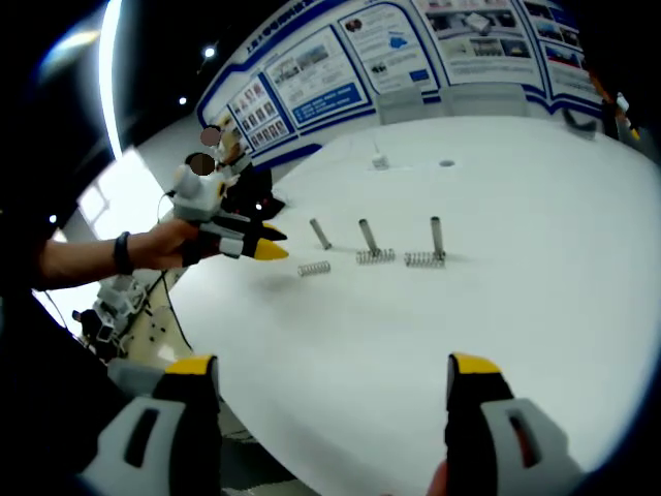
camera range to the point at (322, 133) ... 244 centimetres
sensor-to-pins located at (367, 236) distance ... 29 centimetres
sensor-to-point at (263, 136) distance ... 292 centimetres
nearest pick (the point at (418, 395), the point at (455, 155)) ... The point at (418, 395)
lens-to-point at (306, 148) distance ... 275 centimetres
